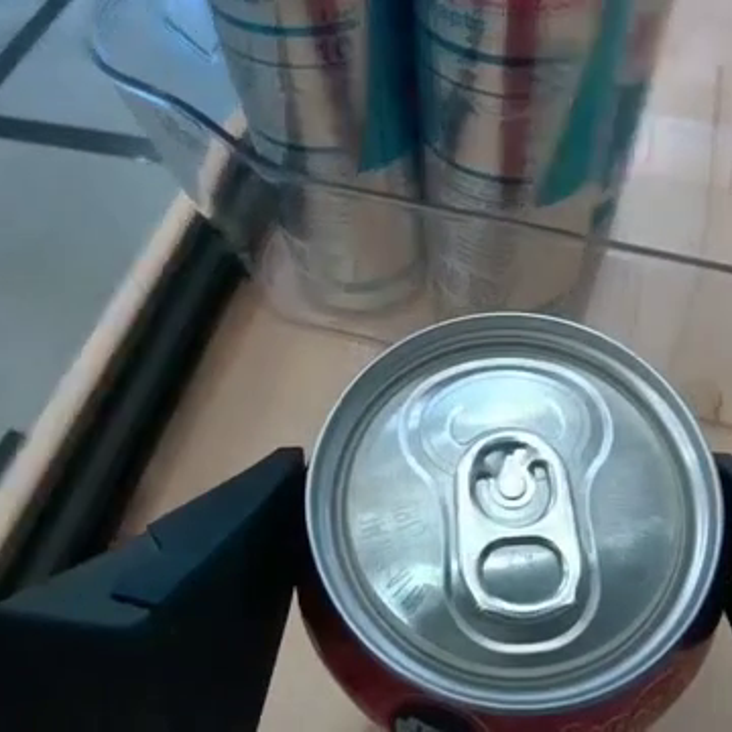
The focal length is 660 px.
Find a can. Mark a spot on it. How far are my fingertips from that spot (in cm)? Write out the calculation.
Where the fingertips would meet: pixel (507, 488), depth ≈ 11.0 cm
Can: pixel (509, 602), depth ≈ 7.7 cm
Ahead = object depth - fingertip depth = 7.7 - 11.0 = -3.3 cm
Right of the fingertips ≈ -0.3 cm
Down from the fingertips ≈ 0.8 cm
Total distance = √(ahead² + right² + down²) = √((-3.3)² + (-0.3)² + 0.8²) = 3.4 cm
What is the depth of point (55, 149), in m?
1.336
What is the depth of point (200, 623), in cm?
6.8
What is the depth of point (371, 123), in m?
0.171
